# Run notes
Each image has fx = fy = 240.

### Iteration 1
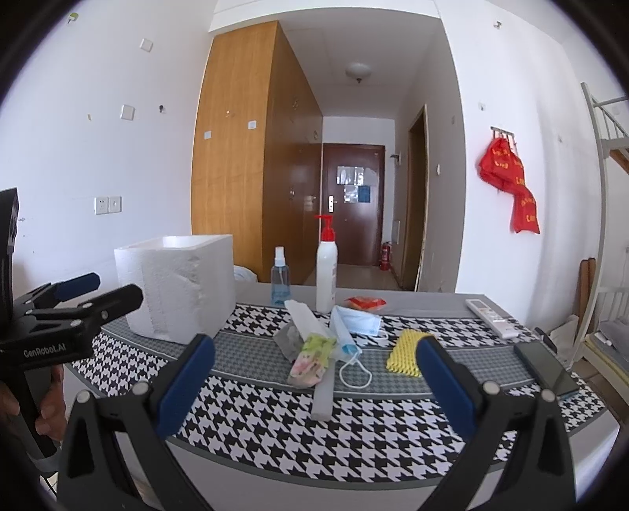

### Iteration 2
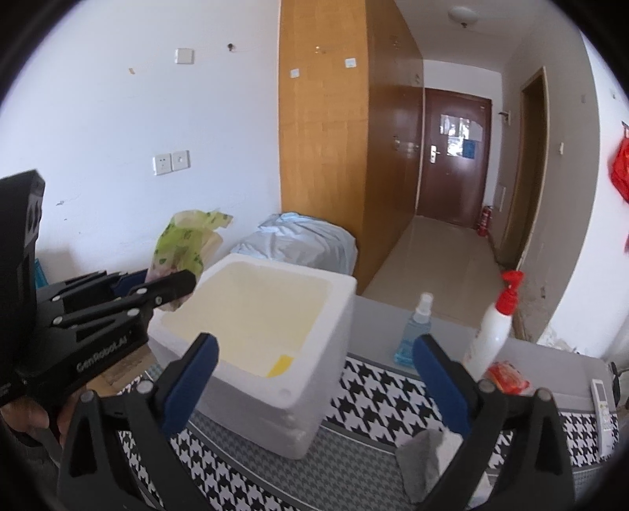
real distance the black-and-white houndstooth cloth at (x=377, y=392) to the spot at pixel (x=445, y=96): 3.82 m.

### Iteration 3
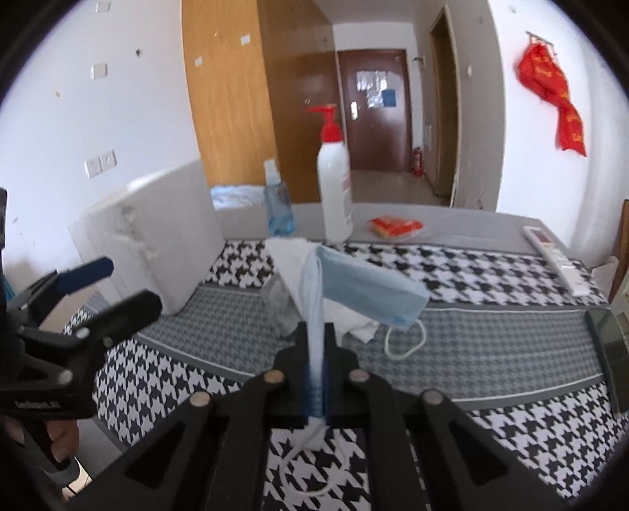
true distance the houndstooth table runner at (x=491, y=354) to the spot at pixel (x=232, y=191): 1.55 m.
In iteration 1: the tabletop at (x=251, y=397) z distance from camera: 0.25 m.

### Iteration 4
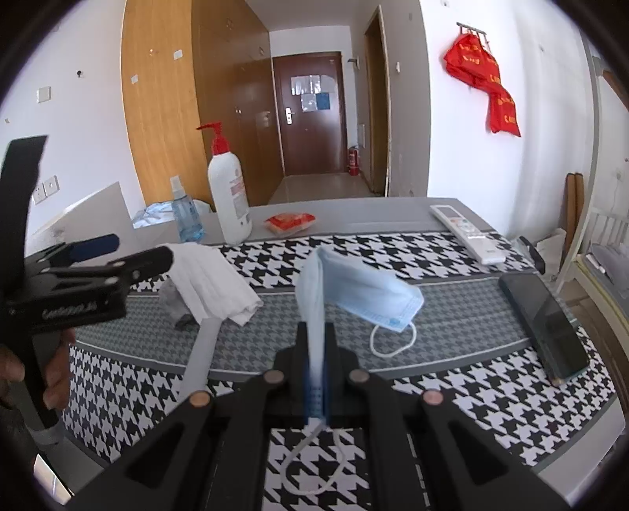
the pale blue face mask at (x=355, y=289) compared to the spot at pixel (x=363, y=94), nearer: The pale blue face mask at (x=355, y=289).
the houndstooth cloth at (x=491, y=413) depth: 0.13 m.

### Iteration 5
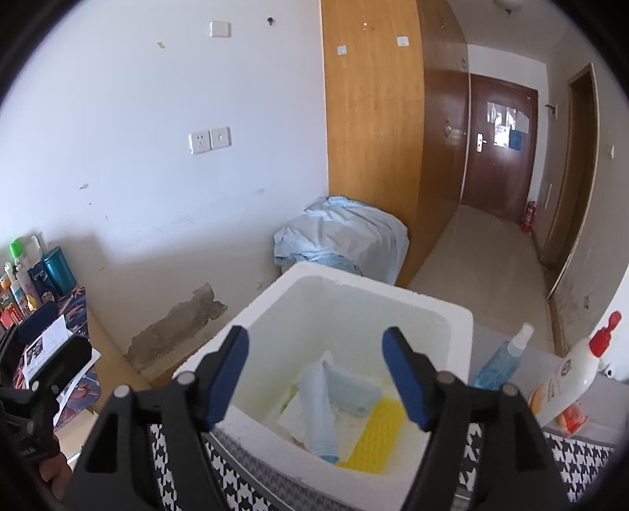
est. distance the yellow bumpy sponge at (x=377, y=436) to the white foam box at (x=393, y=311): 0.13 m.
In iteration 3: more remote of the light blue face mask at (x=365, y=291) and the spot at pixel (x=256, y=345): The spot at pixel (x=256, y=345).
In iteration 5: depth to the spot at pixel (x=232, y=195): 0.99 m.
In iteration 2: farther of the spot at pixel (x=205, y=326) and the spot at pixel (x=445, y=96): The spot at pixel (x=445, y=96).
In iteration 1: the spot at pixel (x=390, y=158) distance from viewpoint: 3.55 m.
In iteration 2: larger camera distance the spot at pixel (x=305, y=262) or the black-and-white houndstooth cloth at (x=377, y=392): The spot at pixel (x=305, y=262).
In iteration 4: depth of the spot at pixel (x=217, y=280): 0.26 m.
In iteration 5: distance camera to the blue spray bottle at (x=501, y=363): 0.21 m.
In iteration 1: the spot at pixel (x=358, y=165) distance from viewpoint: 3.67 m.
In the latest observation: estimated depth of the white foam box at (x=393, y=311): 0.20 m.
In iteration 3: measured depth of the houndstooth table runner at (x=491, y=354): 0.17 m.
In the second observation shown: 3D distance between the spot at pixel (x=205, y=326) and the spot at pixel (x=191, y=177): 0.96 m.
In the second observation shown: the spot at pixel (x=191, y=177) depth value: 0.96 m.
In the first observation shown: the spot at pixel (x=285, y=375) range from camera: 0.30 m.
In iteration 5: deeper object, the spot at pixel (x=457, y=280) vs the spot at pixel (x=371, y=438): The spot at pixel (x=457, y=280).
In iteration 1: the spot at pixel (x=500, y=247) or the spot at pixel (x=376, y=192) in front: The spot at pixel (x=500, y=247).
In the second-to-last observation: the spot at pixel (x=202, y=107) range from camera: 1.10 m.
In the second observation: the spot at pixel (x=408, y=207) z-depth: 2.80 m.
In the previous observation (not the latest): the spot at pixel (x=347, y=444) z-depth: 0.13 m.
